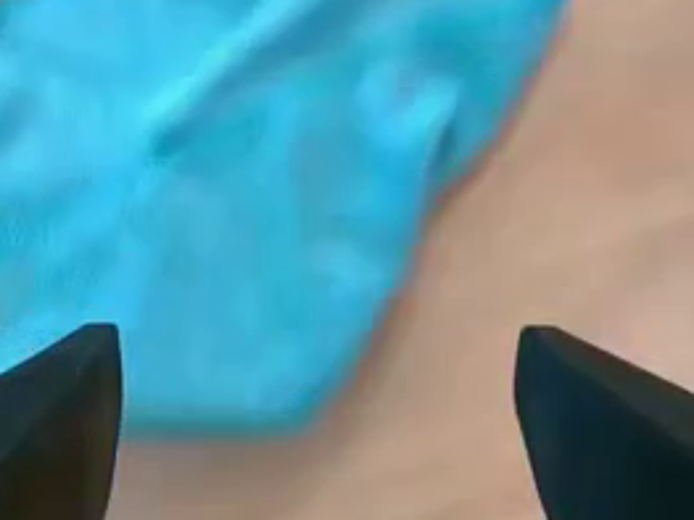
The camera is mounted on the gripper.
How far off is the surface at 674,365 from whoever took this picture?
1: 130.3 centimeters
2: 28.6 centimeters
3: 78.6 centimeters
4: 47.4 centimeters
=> 2
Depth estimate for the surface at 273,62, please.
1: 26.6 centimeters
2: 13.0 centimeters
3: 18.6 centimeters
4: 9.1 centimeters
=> 1
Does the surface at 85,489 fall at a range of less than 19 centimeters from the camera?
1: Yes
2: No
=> 1
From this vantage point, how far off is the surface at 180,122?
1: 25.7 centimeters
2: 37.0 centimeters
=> 1
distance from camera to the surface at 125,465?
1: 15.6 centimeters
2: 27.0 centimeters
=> 2
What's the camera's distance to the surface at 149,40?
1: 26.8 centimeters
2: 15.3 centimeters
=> 1
